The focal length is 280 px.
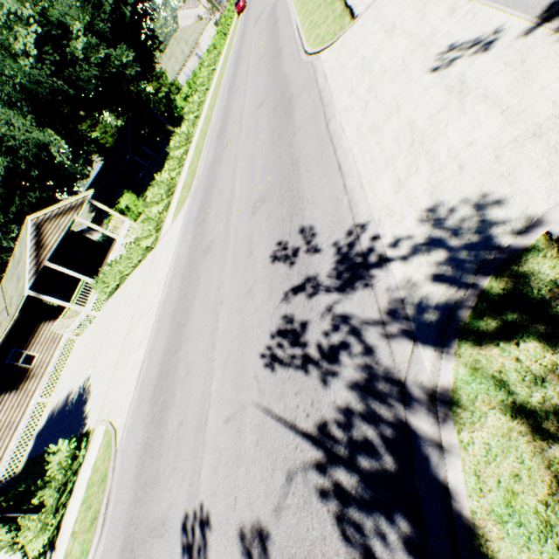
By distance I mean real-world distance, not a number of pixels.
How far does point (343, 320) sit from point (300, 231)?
106 inches

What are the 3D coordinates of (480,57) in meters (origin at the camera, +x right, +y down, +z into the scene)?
(3.46, -3.82, 4.80)

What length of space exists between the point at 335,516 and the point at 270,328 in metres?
3.15

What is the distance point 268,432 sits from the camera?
4637 mm

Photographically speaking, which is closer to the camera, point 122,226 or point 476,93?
point 476,93

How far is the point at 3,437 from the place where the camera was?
1797 cm

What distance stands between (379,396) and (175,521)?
16.0ft

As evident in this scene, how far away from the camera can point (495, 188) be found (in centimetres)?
362

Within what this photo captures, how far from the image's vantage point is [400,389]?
11.3 feet

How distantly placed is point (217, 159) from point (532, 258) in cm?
1548

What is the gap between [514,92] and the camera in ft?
13.3

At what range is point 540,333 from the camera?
2672 millimetres

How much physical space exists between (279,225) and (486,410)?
569 centimetres

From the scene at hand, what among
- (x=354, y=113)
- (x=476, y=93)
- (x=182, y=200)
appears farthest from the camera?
(x=182, y=200)

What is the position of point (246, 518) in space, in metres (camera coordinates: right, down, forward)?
(-0.50, 3.63, 4.25)

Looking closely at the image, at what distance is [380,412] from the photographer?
3.49m

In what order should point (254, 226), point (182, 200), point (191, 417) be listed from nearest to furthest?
point (191, 417) → point (254, 226) → point (182, 200)

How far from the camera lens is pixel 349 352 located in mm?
4176

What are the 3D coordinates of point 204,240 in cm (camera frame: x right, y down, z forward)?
(-298, -155, 1114)

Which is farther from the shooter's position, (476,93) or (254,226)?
(254,226)

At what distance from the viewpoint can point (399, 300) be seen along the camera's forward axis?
3.95m

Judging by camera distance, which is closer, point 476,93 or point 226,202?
point 476,93

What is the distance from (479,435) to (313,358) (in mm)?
2385
